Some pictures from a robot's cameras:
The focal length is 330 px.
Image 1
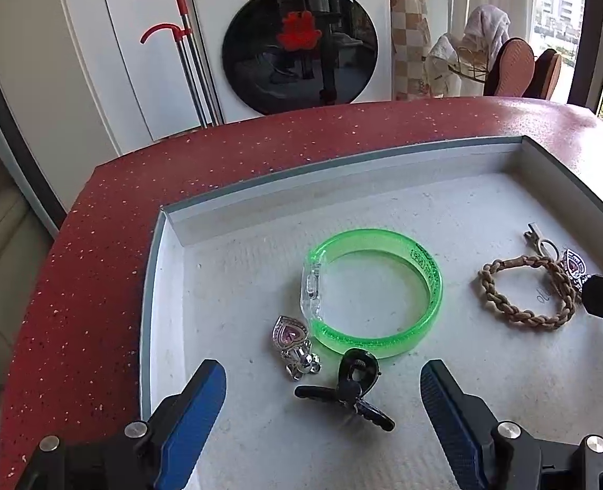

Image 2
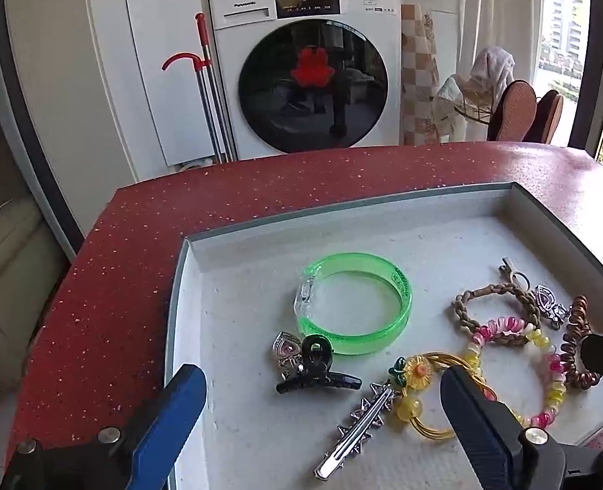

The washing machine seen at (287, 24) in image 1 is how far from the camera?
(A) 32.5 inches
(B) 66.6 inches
(A)
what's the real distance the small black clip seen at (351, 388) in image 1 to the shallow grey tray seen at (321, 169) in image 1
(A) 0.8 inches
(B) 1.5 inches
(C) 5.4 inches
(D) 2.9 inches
(C)
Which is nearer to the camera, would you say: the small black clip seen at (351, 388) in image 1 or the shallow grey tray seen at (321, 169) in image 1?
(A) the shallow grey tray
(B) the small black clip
(B)
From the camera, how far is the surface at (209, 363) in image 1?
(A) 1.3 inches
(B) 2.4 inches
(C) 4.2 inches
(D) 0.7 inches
(C)
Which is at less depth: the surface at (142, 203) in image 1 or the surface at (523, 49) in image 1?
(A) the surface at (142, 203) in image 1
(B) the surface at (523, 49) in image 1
(A)
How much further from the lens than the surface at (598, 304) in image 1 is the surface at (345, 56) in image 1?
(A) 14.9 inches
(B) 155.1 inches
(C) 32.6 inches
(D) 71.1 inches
(C)
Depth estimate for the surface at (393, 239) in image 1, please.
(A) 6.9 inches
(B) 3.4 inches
(A)
